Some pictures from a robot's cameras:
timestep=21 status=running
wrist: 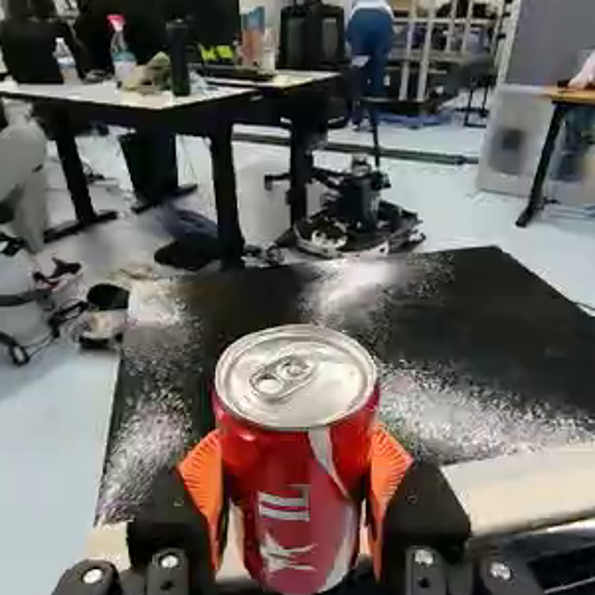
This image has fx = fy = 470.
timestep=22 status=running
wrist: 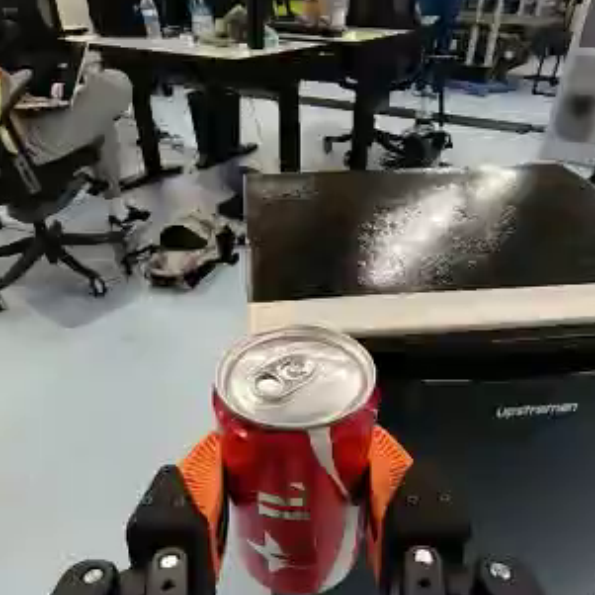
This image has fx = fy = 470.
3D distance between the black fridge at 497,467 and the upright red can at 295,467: 35 cm
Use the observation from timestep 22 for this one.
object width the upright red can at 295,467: 5 cm
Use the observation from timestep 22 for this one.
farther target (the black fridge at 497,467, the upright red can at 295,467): the black fridge
